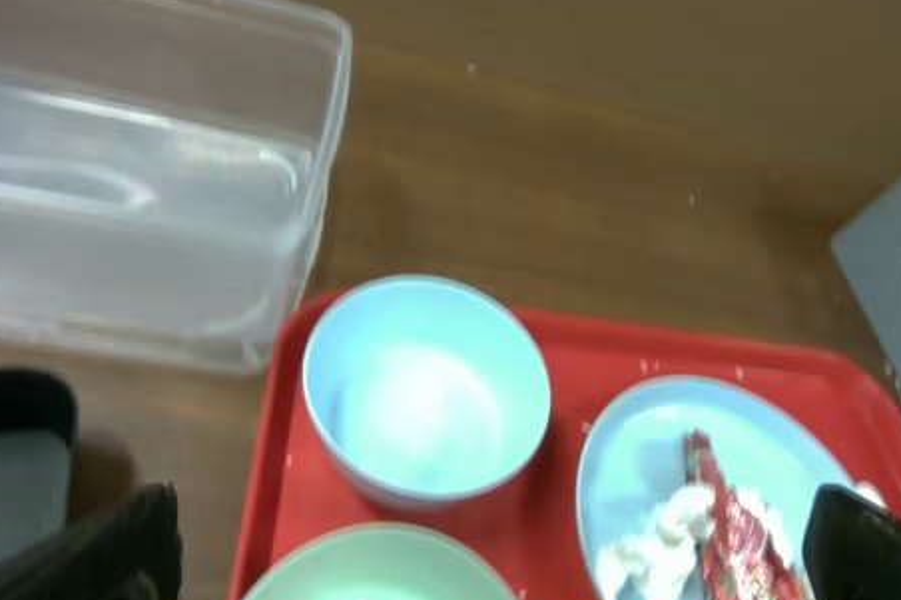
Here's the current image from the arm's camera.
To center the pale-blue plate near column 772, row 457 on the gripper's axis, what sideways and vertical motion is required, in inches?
6.6 in right, 7.6 in down
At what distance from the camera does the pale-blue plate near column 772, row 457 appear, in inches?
15.5 in
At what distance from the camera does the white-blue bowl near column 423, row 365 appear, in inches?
14.2 in
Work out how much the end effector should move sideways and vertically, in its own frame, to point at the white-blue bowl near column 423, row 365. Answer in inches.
1.6 in left, 4.9 in down
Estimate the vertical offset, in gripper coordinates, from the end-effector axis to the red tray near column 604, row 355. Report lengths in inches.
5.7 in down
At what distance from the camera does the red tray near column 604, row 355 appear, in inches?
16.1 in
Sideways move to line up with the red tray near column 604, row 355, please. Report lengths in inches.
2.6 in right
